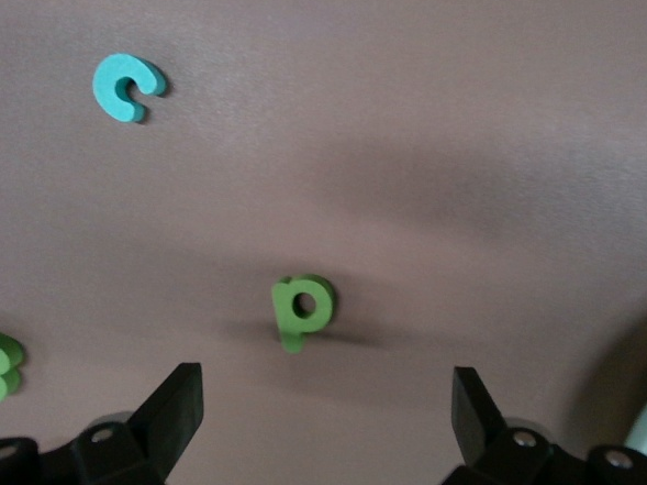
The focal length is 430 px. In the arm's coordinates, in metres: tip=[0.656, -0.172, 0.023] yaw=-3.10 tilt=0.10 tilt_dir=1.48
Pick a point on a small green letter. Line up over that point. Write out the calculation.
Small green letter: pixel (297, 320)
Where the gripper would land: (333, 350)
Gap right in the image ≈ -0.014 m
Gap up in the image ≈ 0.019 m
Image right, in the arm's axes = (cos(yaw), sin(yaw)) = (cos(-3.10), sin(-3.10)) = (-0.999, -0.042)
Image up, in the arm's axes = (-sin(yaw), cos(yaw)) = (0.042, -0.999)
Move = gap right × image right + gap up × image up = -0.014 × (-0.999, -0.042) + 0.019 × (0.042, -0.999) = (0.015, -0.018) m
Target = tip + move = (0.656, -0.172) + (0.015, -0.018) = (0.671, -0.190) m
Distance to move = √(0.015² + (-0.018)²) = 0.023 m
Lined up to begin with (within 0.02 m)? 0.023 ≥ 0.02, so no
